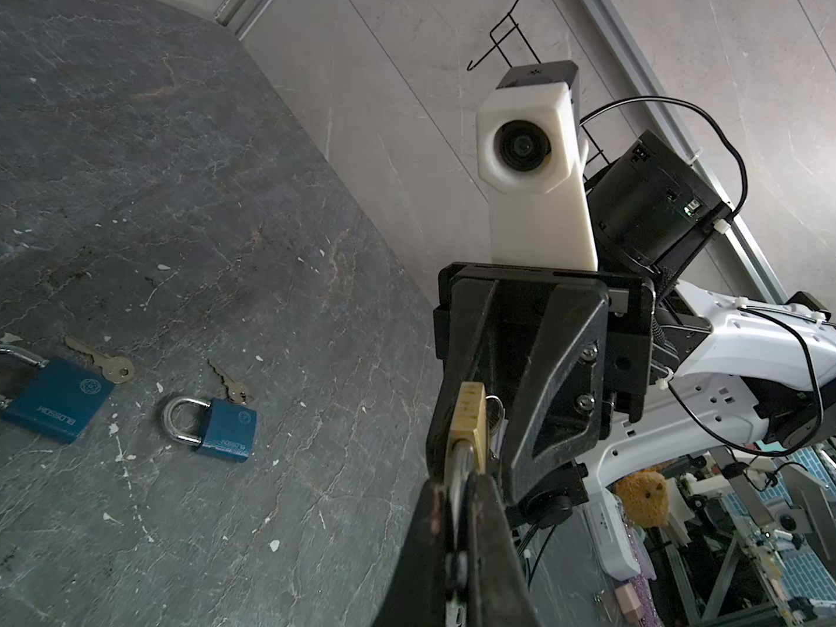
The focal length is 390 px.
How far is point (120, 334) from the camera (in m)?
0.277
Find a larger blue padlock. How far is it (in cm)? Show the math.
Pixel: (60, 400)
Endpoints: (16, 424), (43, 358)
Size in the image = sqrt((43 - 16)^2 + (424 - 358)^2) = 71 px
Physical size ≈ 3.8 cm
Depth = focal length * physical size / size in the image = 390 * 3.8 / 71 = 20.9 cm
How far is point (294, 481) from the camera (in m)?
0.323
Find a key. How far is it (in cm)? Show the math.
Pixel: (235, 390)
Endpoints: (214, 370), (247, 403)
Size in the image = sqrt((247 - 214)^2 + (403 - 370)^2) = 47 px
Physical size ≈ 3.6 cm
Depth = focal length * physical size / size in the image = 390 * 3.6 / 47 = 29.9 cm
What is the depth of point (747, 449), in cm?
41.0
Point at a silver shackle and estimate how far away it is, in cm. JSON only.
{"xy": [1, 351], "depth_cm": 22.1}
